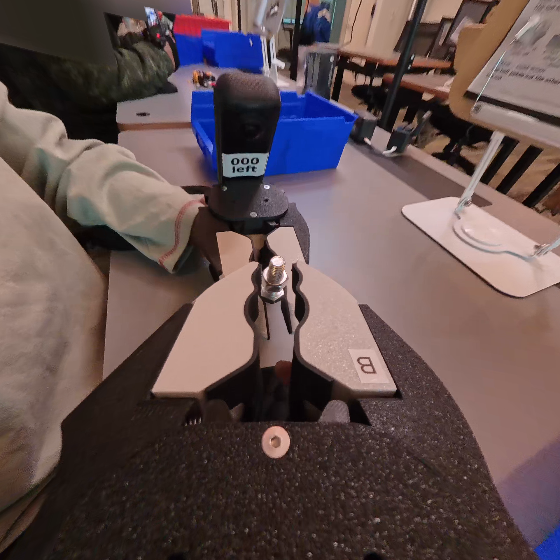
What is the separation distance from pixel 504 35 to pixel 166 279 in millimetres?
528

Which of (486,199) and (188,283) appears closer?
(188,283)

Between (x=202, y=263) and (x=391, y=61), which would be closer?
(x=202, y=263)

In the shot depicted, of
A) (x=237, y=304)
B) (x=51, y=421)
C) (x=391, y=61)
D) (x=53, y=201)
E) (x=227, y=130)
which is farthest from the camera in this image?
(x=391, y=61)

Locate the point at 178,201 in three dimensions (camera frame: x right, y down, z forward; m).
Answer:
(-0.118, -0.092, 0.274)

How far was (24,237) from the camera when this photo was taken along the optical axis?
0.675 feet

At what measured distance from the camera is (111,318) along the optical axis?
24.7 cm

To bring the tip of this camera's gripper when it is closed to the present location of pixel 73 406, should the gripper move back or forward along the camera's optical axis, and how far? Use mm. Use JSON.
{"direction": "forward", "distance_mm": 61}

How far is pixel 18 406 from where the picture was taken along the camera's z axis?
6.65 inches

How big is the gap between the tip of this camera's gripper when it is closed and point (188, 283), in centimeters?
18.0

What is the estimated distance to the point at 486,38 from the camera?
0.317 m

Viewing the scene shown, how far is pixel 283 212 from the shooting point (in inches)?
8.20

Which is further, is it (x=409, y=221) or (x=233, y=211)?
(x=409, y=221)

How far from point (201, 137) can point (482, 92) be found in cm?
45.1

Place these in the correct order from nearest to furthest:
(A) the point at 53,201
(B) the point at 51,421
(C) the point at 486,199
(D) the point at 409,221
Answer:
(B) the point at 51,421 < (A) the point at 53,201 < (D) the point at 409,221 < (C) the point at 486,199

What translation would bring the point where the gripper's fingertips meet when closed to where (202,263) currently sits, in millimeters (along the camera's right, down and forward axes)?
(-100, -13, 165)

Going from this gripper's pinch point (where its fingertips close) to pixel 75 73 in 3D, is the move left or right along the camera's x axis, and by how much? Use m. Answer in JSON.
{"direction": "left", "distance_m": 0.538}

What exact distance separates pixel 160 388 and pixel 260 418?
140 mm

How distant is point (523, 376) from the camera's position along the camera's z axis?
0.241 m

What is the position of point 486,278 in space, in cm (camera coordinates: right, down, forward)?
(28.8, -0.2, 32.8)

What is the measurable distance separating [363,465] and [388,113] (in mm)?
1014

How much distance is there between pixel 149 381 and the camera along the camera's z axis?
0.066 m

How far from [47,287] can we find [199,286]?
5.25 inches

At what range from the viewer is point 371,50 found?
2.486 m

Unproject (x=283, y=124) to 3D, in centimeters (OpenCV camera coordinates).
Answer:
(0.5, -27.2, 41.2)

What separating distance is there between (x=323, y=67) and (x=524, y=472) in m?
0.976

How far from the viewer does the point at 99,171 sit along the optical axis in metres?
0.275
